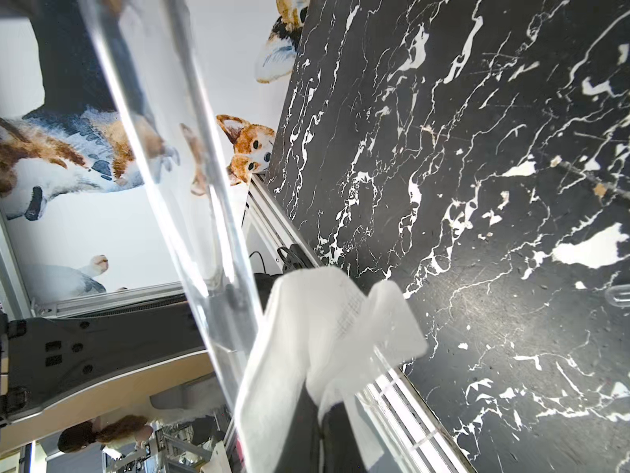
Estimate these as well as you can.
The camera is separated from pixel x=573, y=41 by 7 in.
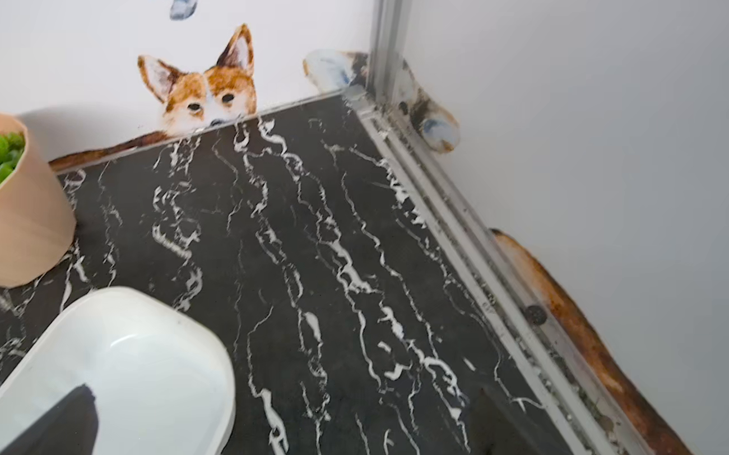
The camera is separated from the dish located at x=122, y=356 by 12 in.
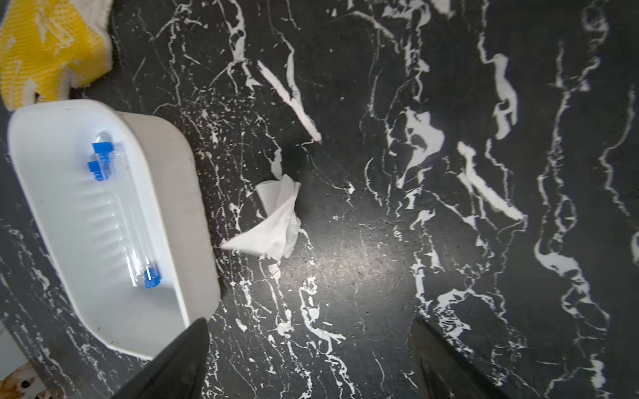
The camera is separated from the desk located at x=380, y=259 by 8 in.
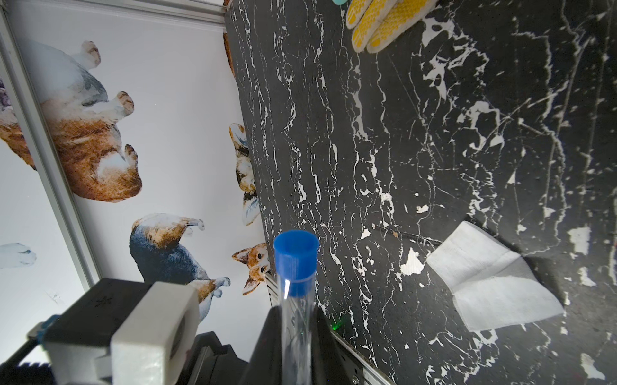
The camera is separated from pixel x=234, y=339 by 27 in.
